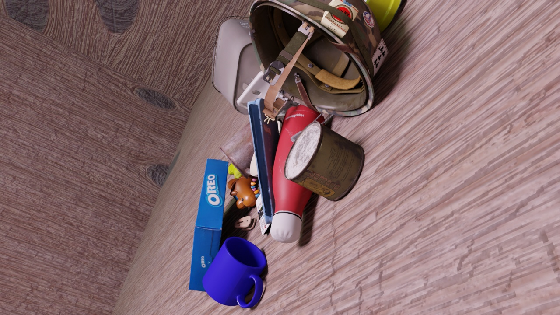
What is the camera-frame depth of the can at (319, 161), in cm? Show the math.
Edge pixels: (292, 145), (358, 178)
Real size across the line of sight ≈ 10.3 cm
Apparent size = √((358 - 292)² + (178 - 145)²) = 74 px
Focal length ≈ 400 px
Distance from the camera = focal length × real size / apparent size = 400 × 10.3 / 74 = 55.7 cm
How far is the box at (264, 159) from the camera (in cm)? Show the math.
Edge pixels: (254, 100), (271, 221)
Real size across the line of sight ≈ 20.2 cm
Apparent size = √((271 - 254)² + (221 - 100)²) = 122 px
Distance from the camera = focal length × real size / apparent size = 400 × 20.2 / 122 = 66.2 cm
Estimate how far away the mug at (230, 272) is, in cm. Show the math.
Edge pixels: (234, 236), (234, 306)
Real size across the line of sight ≈ 11.7 cm
Apparent size = 306 - 236 = 70 px
Distance from the camera = focal length × real size / apparent size = 400 × 11.7 / 70 = 66.9 cm
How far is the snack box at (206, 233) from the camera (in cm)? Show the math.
Edge pixels: (217, 159), (200, 290)
Real size across the line of sight ≈ 30.1 cm
Apparent size = √((217 - 200)² + (290 - 159)²) = 132 px
Distance from the camera = focal length × real size / apparent size = 400 × 30.1 / 132 = 91.2 cm
